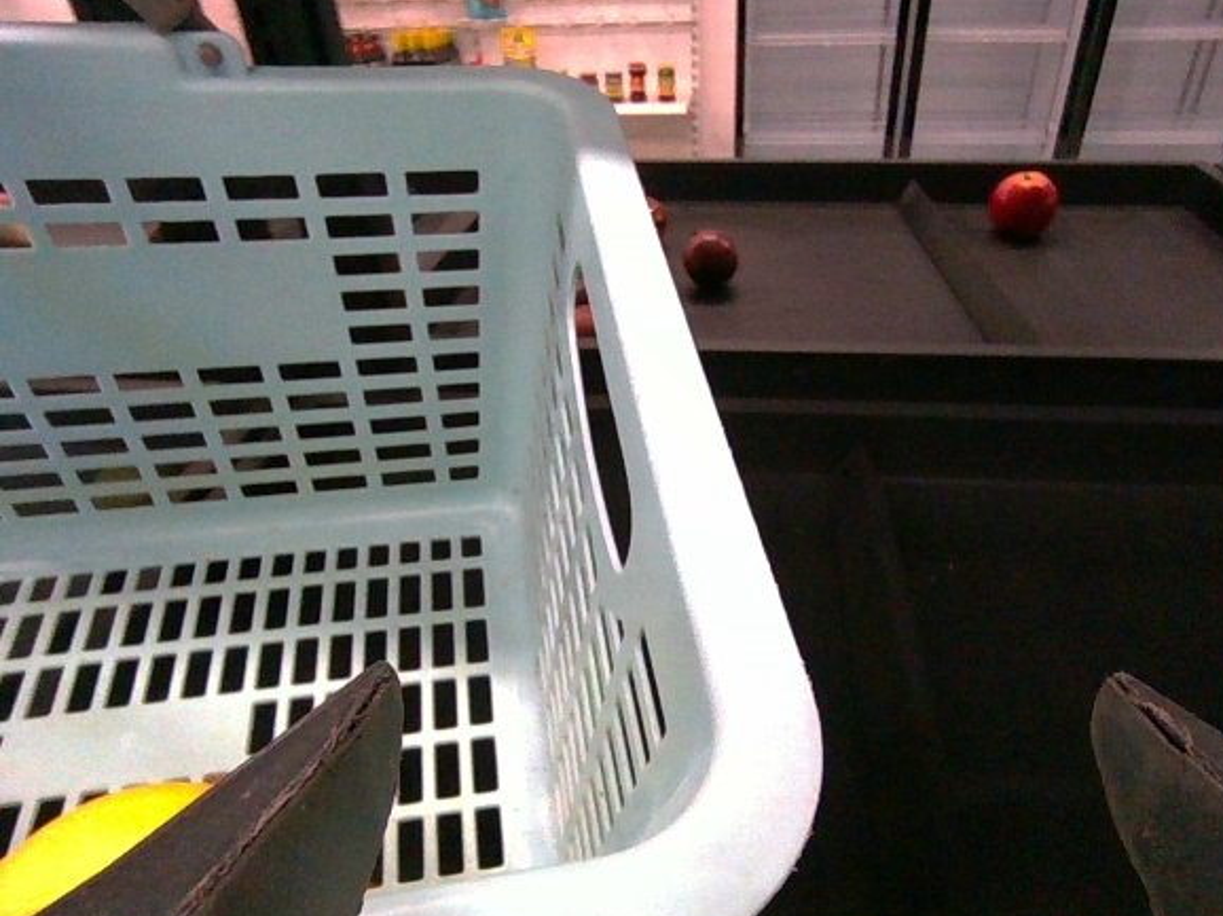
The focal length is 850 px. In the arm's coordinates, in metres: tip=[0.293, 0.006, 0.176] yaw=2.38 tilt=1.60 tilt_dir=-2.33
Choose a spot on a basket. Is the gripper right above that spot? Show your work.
Basket: pixel (299, 443)
Going straight down, the gripper lands at: (741, 895)
Error right in the image ~ -0.168 m
Error up in the image ~ 0.243 m
Image right, in the arm's axes = (cos(yaw), sin(yaw)) = (cos(2.38), sin(2.38)) = (-0.724, 0.690)
Image up, in the arm's axes = (-sin(yaw), cos(yaw)) = (-0.690, -0.724)
Move = error right * image right + error up * image up = -0.168 * (-0.724, 0.690) + 0.243 * (-0.690, -0.724) = (-0.046, -0.292) m
New position = tip + move = (0.293, 0.006) + (-0.046, -0.292) = (0.247, -0.286) m
Length of the move = sqrt((-0.046)**2 + (-0.292)**2) = 0.296 m
Lined up (within 0.02 m)? 0.296 >= 0.02, so no
